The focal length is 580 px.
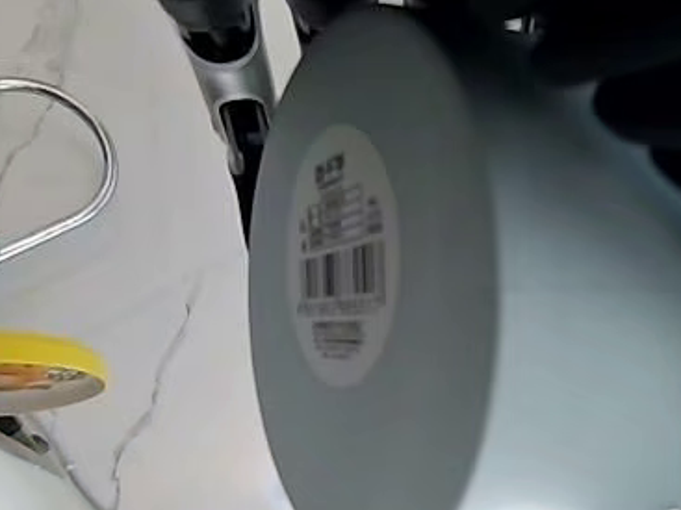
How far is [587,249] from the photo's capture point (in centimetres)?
6.1

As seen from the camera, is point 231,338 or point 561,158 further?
point 231,338

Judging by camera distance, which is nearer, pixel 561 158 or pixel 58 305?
pixel 561 158

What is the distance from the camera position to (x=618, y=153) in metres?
0.066

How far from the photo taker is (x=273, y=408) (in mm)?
105

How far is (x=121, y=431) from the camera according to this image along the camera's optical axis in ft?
2.303

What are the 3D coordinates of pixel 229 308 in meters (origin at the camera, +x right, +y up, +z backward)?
(-0.134, -0.068, -0.734)

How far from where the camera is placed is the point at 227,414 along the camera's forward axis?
71.2cm

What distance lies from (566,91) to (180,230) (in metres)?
0.712

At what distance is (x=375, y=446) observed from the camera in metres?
0.074

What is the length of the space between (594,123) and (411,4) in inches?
1.05

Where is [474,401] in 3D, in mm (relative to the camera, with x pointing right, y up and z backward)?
(14, -15, -58)

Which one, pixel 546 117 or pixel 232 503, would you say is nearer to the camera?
pixel 546 117

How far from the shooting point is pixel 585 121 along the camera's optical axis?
0.066m

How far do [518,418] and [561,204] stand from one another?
0.077ft

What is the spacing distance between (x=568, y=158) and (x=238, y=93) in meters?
0.076

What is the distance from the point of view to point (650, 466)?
0.213ft

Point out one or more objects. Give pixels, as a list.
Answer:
- barcode label (351, 264)
